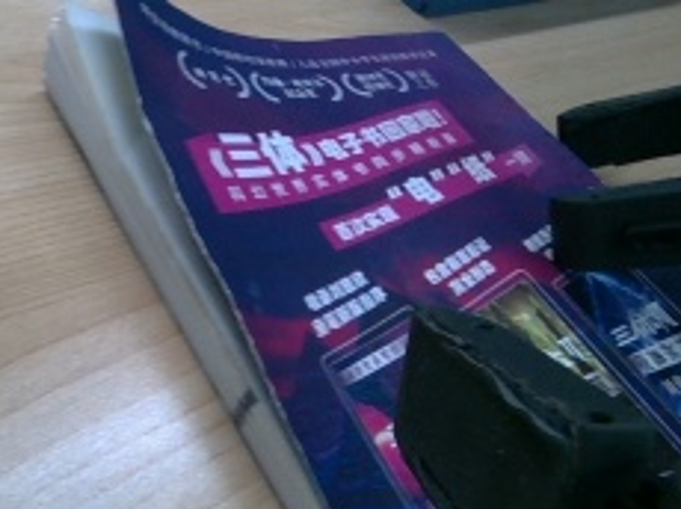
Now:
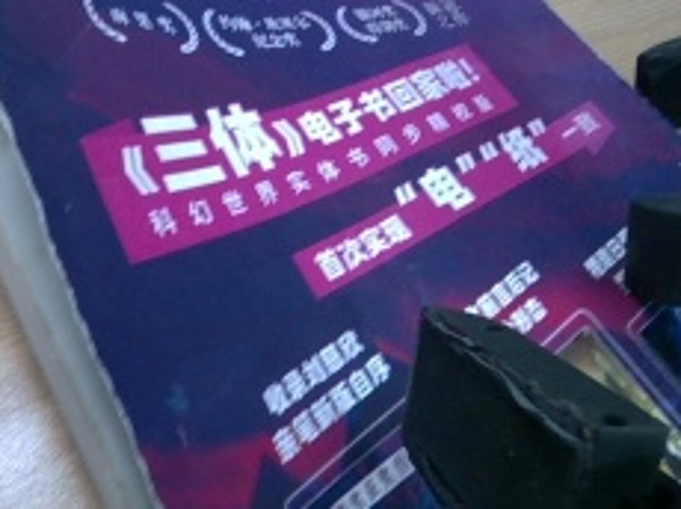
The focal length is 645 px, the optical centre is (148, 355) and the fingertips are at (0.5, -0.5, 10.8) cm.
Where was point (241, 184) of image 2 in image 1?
[283, 179]
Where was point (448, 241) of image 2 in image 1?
[425, 223]
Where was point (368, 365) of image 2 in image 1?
[371, 291]
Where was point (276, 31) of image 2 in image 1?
[301, 87]
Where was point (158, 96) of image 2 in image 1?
[227, 122]
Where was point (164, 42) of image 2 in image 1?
[228, 91]
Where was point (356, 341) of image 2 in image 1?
[363, 277]
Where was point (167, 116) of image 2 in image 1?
[234, 134]
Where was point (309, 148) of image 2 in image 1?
[327, 161]
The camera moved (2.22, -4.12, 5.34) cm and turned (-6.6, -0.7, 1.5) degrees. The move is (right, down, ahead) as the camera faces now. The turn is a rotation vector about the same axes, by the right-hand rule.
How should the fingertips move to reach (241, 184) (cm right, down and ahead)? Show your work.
Same point in image 1: (283, 179)
Lens distortion: small
Corrected for the turn = (283, 179) rotated by (6.6, 0.7, -1.5) degrees = (291, 92)
Disparity in y = 92 - 184 = -92 px
Pixels from centre = 92 - 355 = -263 px
Depth = (focal length · move down - pixels from centre · move ahead) / disparity = (645 · (-4.12) - (-263) · 5.34) / (-92) = (-2657.4 - (-1404.42)) / (-92) = -1252.98 / (-92) = 13.6 cm
Right of the camera = (x - centre x) · depth / focal length = (241 - 148) · 13.6 / 645 = 2.0 cm
Down from the camera = (y - centre y) · depth / focal length = (184 - 355) · 13.6 / 645 = -3.6 cm
From the fingertips = (right, down, depth) - fingertips = (2.0, -3.6, 13.6) - (0.5, -0.5, 10.8) = (1.5, -3.1, 2.8) cm
Between the fingers? no
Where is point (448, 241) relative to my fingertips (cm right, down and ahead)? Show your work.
Same point in image 1: (425, 223)
Lens distortion: small
Corrected for the turn = (425, 223) rotated by (6.6, 0.7, -1.5) degrees = (439, 135)
Disparity in y = 135 - 241 = -106 px
Pixels from centre = 135 - 355 = -220 px
Depth = (focal length · move down - pixels from centre · move ahead) / disparity = (645 · (-4.12) - (-220) · 5.34) / (-106) = (-2657.4 - (-1174.8)) / (-106) = -1482.6 / (-106) = 14.0 cm
Right of the camera = (x - centre x) · depth / focal length = (448 - 148) · 14.0 / 645 = 6.5 cm
Down from the camera = (y - centre y) · depth / focal length = (241 - 355) · 14.0 / 645 = -2.5 cm
From the fingertips = (right, down, depth) - fingertips = (6.5, -2.5, 14.0) - (0.5, -0.5, 10.8) = (6.0, -2.0, 3.2) cm
Between the fingers? no
